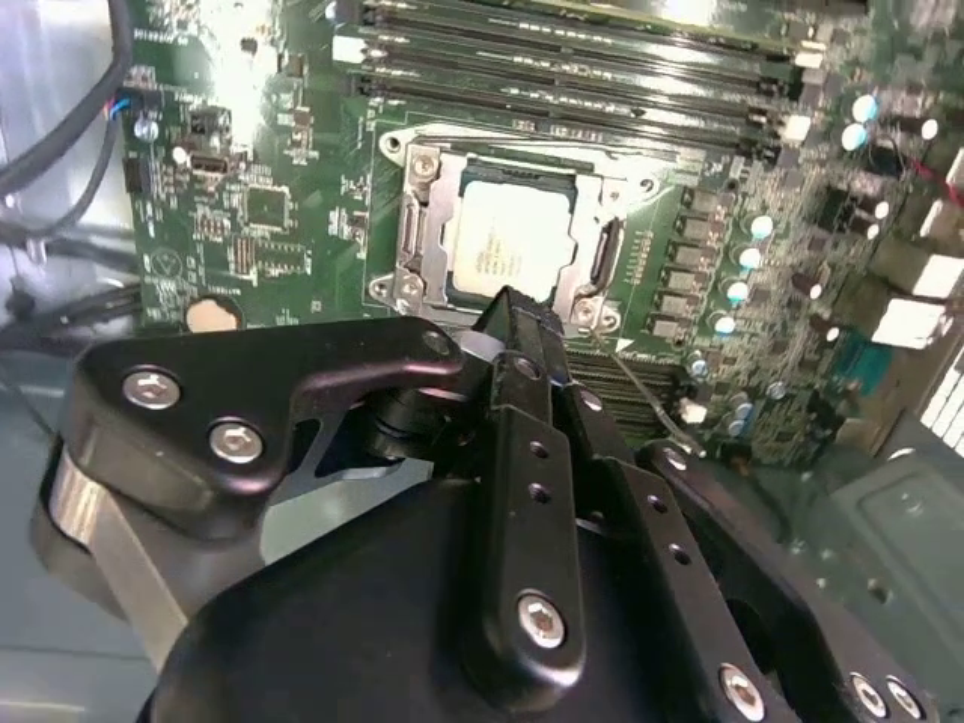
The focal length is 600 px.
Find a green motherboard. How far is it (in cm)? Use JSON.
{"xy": [684, 172], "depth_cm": 22.1}
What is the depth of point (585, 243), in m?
0.226
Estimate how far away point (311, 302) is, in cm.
24.5
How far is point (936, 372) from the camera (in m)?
0.222
